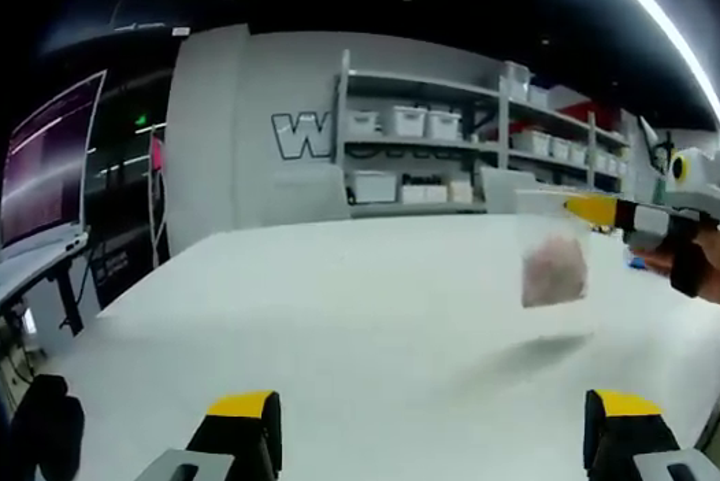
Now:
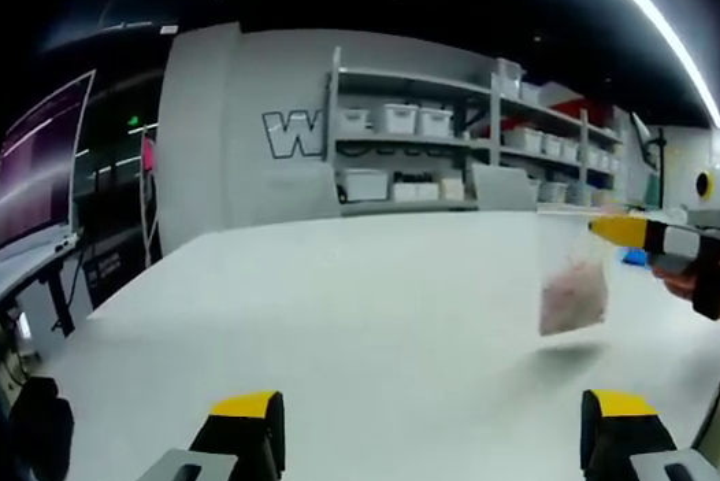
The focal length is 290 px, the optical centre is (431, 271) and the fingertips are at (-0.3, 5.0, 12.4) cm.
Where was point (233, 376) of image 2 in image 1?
[239, 375]
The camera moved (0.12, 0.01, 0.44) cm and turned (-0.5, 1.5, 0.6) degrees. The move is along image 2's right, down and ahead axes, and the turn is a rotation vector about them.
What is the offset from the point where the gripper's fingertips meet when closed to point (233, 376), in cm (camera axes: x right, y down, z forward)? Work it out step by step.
Match in image 1: (239, 375)
Lens distortion: too large to triangulate
Estimated depth ≈ 20.3 cm
Right of the camera ≈ -17.8 cm
Down from the camera ≈ 9.4 cm
Offset = (right, down, depth) - fingertips = (-17.8, 9.4, 20.3) - (-0.3, 5.0, 12.4) = (-17.5, 4.4, 7.9) cm
If I closed now, would that point be between the fingertips? no
